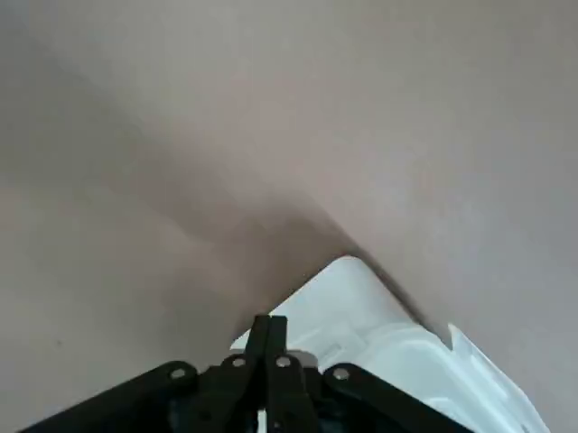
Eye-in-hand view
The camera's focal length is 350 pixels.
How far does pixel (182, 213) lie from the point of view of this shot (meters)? 0.246 meters
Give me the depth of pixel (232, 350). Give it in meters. 0.276 meters
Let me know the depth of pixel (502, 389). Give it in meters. 0.180 meters
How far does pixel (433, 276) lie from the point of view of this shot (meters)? 0.281 meters
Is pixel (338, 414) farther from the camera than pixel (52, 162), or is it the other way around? pixel (52, 162)
